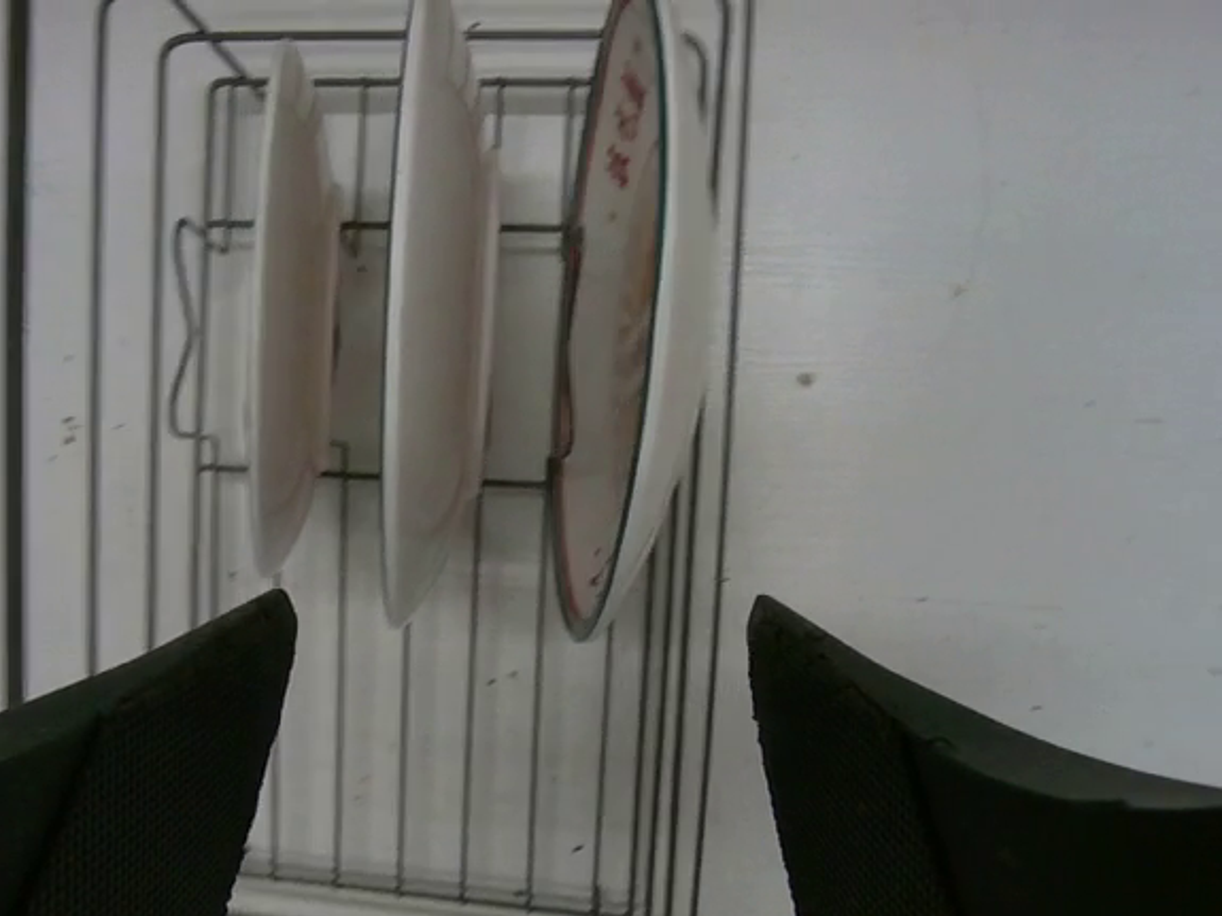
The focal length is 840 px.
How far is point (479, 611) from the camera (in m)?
0.39
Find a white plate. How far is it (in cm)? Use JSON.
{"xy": [300, 207], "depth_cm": 24.4}
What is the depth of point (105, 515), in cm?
40.8
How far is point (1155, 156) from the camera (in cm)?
34.1
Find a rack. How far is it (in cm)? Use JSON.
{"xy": [479, 834], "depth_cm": 39.8}
